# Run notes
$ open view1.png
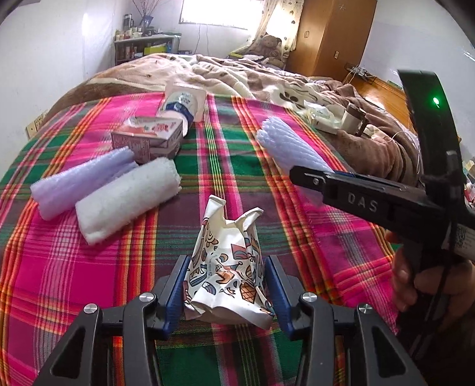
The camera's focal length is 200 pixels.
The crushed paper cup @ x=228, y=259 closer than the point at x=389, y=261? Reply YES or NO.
YES
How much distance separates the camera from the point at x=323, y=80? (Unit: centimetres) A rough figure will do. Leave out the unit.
157
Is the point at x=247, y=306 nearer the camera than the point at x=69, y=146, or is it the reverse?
point at x=247, y=306
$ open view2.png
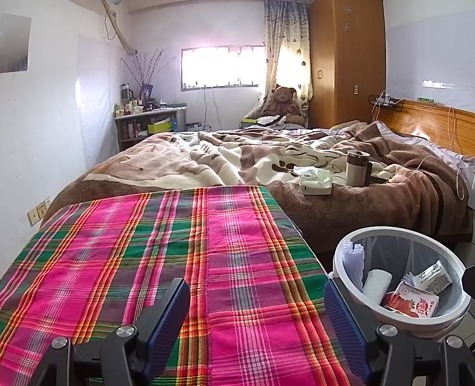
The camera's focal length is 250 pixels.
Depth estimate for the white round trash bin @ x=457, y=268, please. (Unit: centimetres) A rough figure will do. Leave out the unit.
27
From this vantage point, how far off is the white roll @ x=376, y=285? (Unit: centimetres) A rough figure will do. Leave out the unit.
33
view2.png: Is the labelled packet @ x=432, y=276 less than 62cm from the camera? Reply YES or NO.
YES
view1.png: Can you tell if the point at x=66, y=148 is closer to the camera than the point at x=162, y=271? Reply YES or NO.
NO
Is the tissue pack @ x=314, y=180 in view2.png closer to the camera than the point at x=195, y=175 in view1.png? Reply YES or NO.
NO
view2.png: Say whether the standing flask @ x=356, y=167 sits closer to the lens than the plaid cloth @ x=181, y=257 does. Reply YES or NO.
NO
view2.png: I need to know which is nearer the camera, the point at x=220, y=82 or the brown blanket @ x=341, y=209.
brown blanket @ x=341, y=209
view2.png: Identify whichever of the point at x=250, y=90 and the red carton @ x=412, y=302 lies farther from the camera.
point at x=250, y=90
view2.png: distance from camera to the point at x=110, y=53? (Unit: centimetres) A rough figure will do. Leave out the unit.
199
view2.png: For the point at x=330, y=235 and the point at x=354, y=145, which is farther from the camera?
point at x=354, y=145
